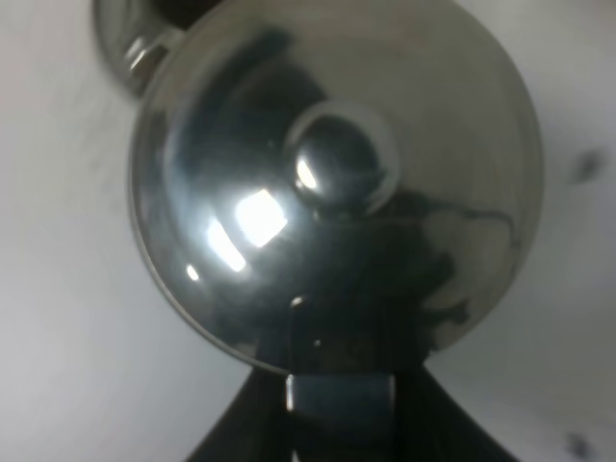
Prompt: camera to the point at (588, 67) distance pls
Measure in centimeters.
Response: roughly 24.4 cm

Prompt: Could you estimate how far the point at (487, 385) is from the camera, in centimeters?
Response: roughly 23.9 cm

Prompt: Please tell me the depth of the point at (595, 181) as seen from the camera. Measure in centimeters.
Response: roughly 24.3 cm

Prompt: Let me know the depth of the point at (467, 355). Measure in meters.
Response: roughly 0.239 m

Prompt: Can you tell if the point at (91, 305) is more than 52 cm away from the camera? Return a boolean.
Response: false

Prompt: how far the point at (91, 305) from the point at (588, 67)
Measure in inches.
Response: roughly 8.8 in

